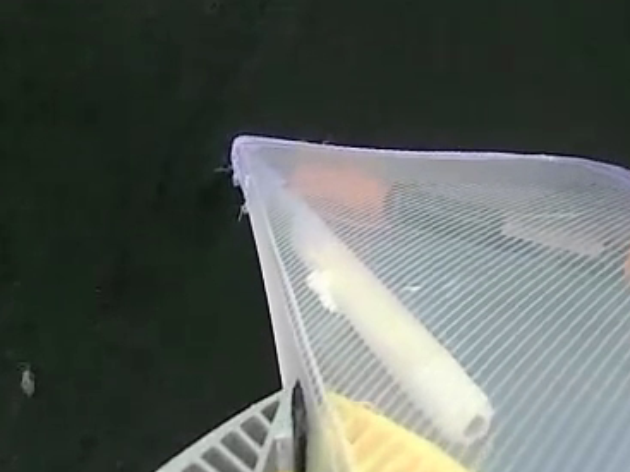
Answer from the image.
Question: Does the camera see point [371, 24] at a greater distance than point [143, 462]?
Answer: Yes

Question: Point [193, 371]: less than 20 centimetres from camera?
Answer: No

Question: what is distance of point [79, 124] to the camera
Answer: About 28.5 centimetres

